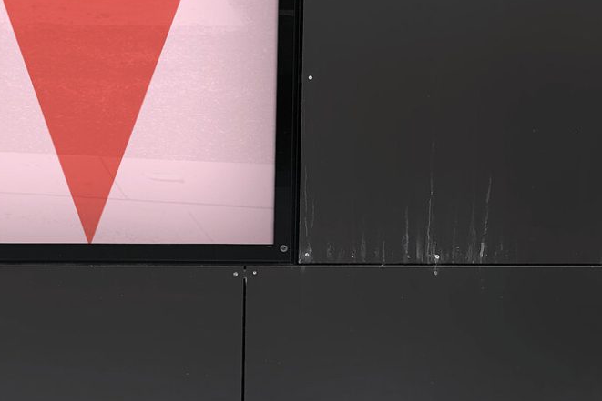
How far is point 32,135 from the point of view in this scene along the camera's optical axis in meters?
6.25

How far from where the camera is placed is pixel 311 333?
640 centimetres

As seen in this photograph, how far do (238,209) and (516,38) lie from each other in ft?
4.34

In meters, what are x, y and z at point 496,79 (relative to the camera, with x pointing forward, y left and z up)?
(6.37, -0.79, 0.49)

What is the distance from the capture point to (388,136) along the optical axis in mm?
6352

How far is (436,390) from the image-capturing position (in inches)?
255

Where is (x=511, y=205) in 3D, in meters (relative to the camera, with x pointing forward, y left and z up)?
(6.44, -0.86, -0.02)

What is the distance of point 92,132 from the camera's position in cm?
629

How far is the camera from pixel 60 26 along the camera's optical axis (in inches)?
245

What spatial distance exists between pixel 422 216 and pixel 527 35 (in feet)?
2.79

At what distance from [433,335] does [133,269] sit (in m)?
1.26

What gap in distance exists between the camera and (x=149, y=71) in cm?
630

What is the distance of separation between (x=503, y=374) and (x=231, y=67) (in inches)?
66.3

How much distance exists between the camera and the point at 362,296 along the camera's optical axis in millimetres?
6412

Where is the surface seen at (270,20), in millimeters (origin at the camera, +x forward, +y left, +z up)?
(6305, 122, 727)

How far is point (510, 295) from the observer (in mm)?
6475

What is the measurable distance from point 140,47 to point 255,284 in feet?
3.50

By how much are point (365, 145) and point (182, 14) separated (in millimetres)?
910
